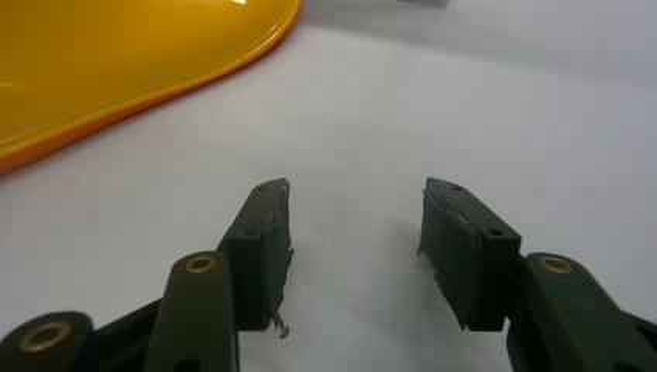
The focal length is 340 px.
Of the spot at [374, 304] and the spot at [278, 62], the shallower in depth is the spot at [374, 304].
From the viewpoint of this photo, the spot at [482, 247] is 7 cm away.
In this image, the depth of the spot at [59, 196] is roughly 14 cm.
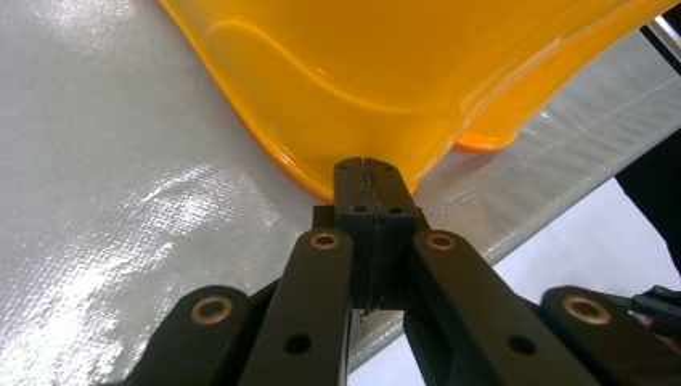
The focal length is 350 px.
Of the spot at [652, 76] and the spot at [542, 147], the shallower in depth is the spot at [542, 147].
From the viewpoint of this photo, the spot at [452, 287] is 6 cm away.
In this image, the depth of the spot at [521, 261] is roughly 38 cm.
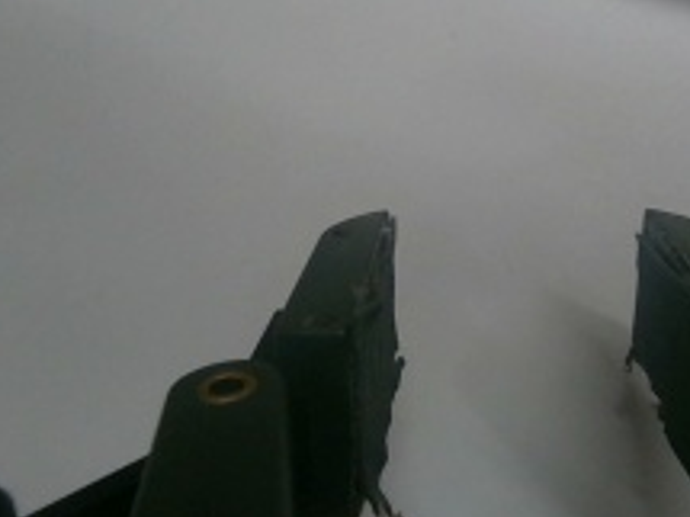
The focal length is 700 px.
Of the spot at [454, 409] and the spot at [524, 136], the shallower in depth is the spot at [454, 409].
From the viewpoint of this photo, the spot at [168, 380] is 14 cm away.
In this image, the depth of the spot at [8, 4] is roughly 23 cm.
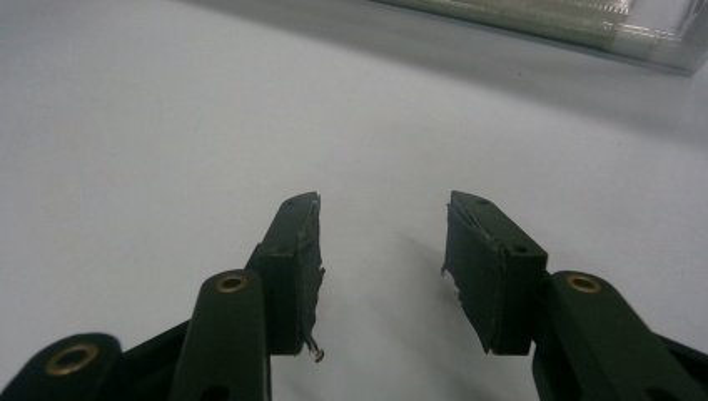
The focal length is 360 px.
Of the spot at [406, 114] and the spot at [313, 375], the shallower in depth is the spot at [313, 375].
From the viewpoint of this photo, the spot at [391, 203] is 14 cm away.
In this image, the depth of the spot at [346, 286] is roughly 12 cm.
